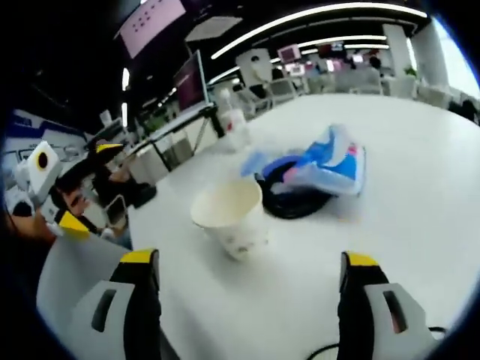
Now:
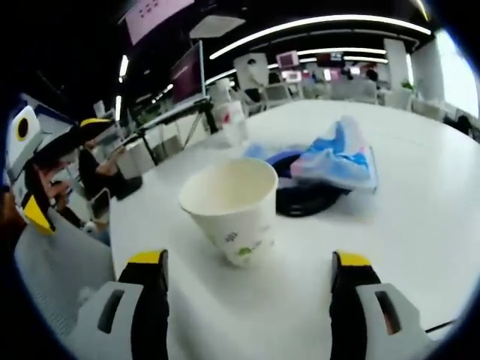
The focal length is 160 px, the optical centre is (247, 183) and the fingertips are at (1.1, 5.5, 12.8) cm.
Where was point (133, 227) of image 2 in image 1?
[152, 233]
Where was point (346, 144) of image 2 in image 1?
[334, 152]
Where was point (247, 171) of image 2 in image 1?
[239, 189]
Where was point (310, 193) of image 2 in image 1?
[302, 197]
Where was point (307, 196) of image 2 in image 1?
[300, 200]
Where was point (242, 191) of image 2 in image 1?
[235, 205]
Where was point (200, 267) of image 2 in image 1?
[210, 262]
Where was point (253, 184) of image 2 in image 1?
[244, 199]
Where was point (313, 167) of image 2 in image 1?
[303, 176]
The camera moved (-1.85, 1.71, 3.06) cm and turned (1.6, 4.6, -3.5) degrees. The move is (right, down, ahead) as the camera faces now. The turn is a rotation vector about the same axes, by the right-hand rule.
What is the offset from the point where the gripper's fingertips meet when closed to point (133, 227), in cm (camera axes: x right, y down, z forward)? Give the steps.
In image 1: (152, 233)
Lens distortion: too large to triangulate
Depth by eye ≈ 21.8 cm
Right of the camera ≈ -19.9 cm
Down from the camera ≈ 7.7 cm
From the fingertips = (right, down, depth) − fingertips = (-19.9, 7.7, 21.8) − (1.1, 5.5, 12.8) = (-21.0, 2.2, 9.0) cm
Is that point where the fingertips would close? no
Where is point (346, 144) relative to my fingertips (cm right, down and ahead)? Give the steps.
In image 1: (334, 152)
Lens distortion: too large to triangulate
Depth by eye ≈ 15.4 cm
Right of the camera ≈ 11.2 cm
Down from the camera ≈ -4.5 cm
From the fingertips = (right, down, depth) − fingertips = (11.2, -4.5, 15.4) − (1.1, 5.5, 12.8) = (10.1, -10.0, 2.6) cm
Is that point where the fingertips would close? no
